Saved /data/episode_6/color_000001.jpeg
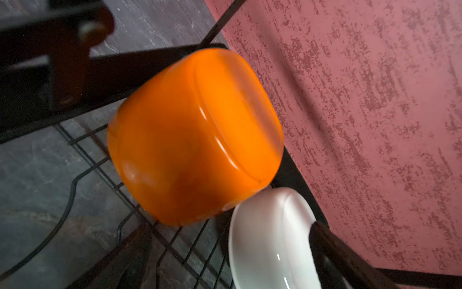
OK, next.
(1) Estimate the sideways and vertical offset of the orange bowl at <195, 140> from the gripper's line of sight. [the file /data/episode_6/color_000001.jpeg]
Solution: left 15 millimeters; up 53 millimeters
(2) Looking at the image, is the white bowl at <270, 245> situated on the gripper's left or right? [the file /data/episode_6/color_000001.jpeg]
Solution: right
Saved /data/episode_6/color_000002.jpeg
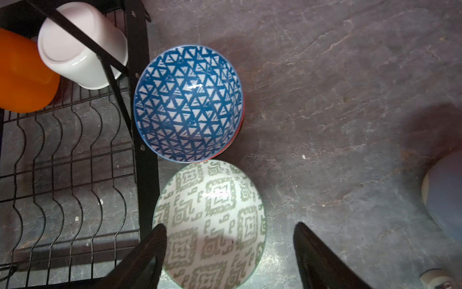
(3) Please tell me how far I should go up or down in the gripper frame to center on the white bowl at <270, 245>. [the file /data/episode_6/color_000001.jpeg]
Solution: down 37 millimeters
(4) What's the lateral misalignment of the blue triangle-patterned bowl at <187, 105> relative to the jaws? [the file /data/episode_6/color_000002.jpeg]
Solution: left 52 millimeters
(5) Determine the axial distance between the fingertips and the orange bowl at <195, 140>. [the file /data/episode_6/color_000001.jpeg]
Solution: approx. 8 millimeters
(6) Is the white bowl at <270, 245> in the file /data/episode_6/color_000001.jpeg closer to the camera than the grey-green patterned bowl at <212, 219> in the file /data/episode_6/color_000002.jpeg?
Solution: yes
